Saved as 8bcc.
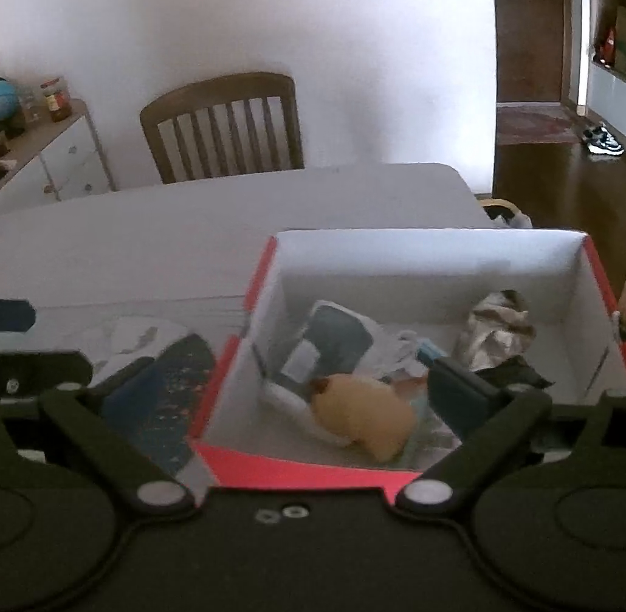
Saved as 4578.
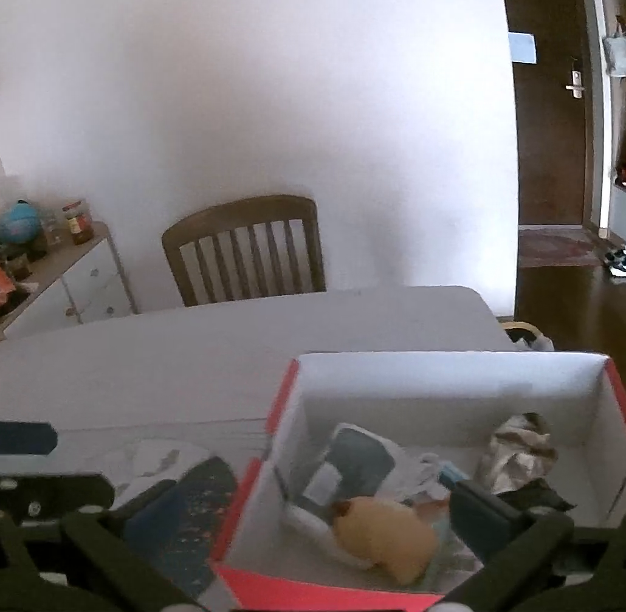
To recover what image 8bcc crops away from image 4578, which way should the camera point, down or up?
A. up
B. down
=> A.
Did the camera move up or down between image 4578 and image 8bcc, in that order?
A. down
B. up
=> A.
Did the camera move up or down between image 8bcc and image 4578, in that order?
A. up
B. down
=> A.
